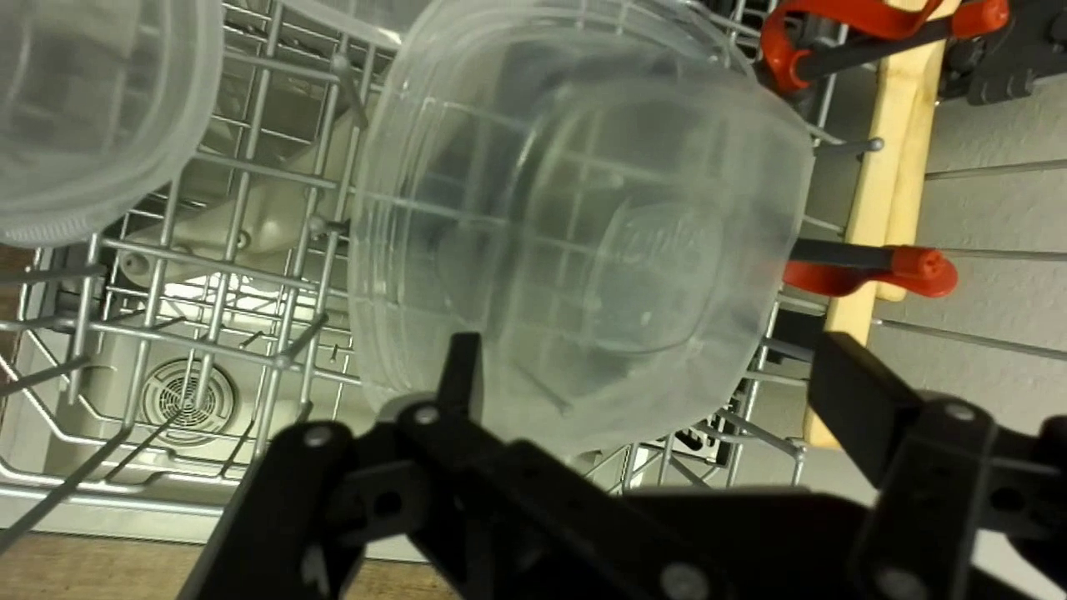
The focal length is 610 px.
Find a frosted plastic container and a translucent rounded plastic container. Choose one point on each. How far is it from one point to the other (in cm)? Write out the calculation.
Frosted plastic container: at (368, 26), depth ≈ 20.5 cm
Translucent rounded plastic container: at (587, 165), depth ≈ 18.9 cm
Offset in the image plane ≈ 8.8 cm
Depth offset = 20.5 − 18.9 = 1.6 cm
Distance = √(offset in the image plane² + depth offset²) = √(8.8² + 1.6²) = 8.9 cm
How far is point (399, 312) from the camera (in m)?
0.200
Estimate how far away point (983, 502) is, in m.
0.088
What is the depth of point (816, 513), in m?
0.093
